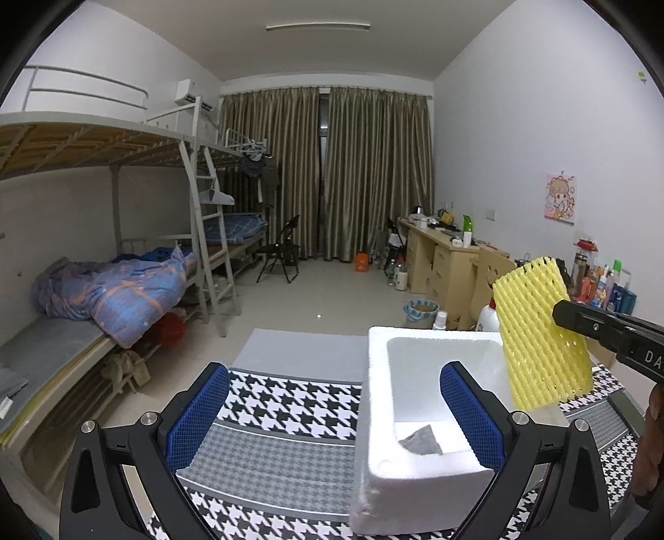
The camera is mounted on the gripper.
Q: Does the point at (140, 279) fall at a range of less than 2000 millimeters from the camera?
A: yes
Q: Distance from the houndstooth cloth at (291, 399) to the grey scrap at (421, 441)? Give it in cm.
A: 21.8 centimeters
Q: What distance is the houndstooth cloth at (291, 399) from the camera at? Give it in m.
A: 0.377 meters
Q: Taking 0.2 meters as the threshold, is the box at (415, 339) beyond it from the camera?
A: yes
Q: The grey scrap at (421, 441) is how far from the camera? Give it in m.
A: 0.236 meters
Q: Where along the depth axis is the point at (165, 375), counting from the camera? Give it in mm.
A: 1323 millimeters
